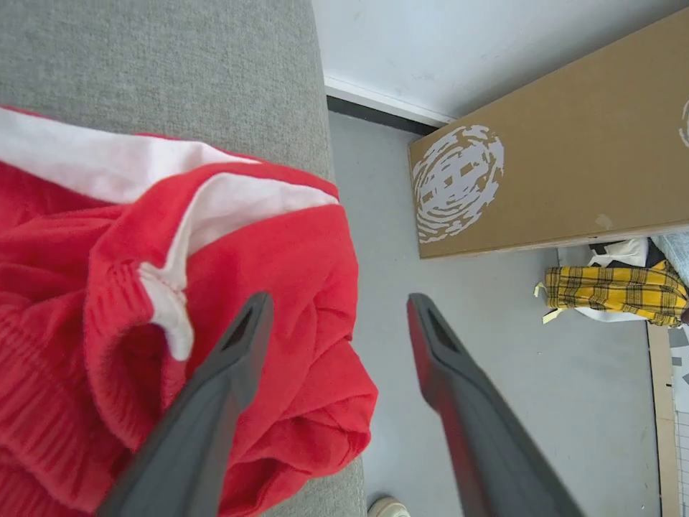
estimated depth of the spot at 659,408:
128.5 centimeters
the spot at 620,362 z-depth:
115.6 centimeters
camera range to the spot at 552,342:
94.9 centimeters
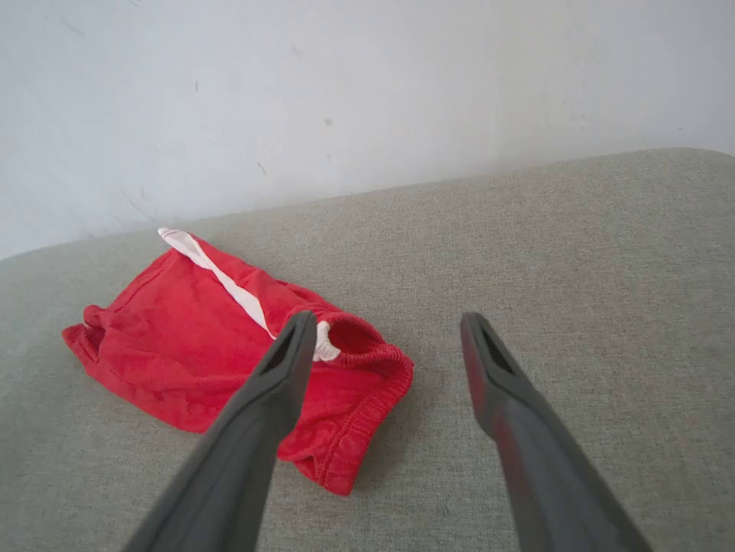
estimated depth of the spot at 89,19:
44.9 centimeters
the spot at 383,463 z-depth:
21.2 centimeters
camera range to the spot at 678,268:
25.0 centimeters
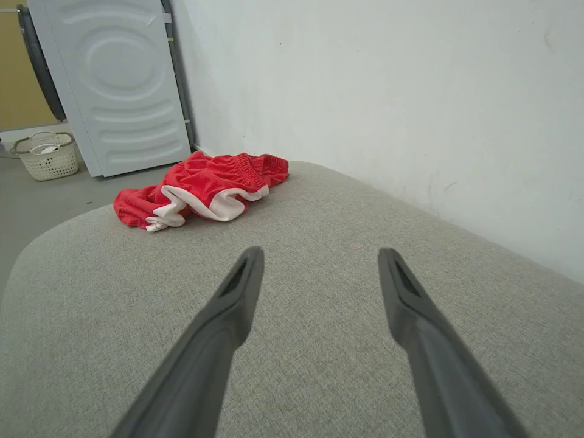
estimated depth of the spot at 382,355:
20.9 centimeters
the spot at 78,159 z-depth:
171.5 centimeters
camera range to the spot at 508,386:
18.4 centimeters
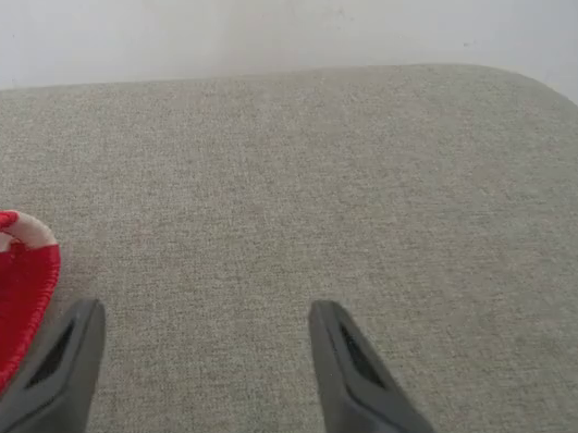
estimated depth of the spot at 419,197:
27.0 centimeters
the spot at 489,4 z-depth:
49.3 centimeters
camera range to the spot at 329,96:
35.2 centimeters
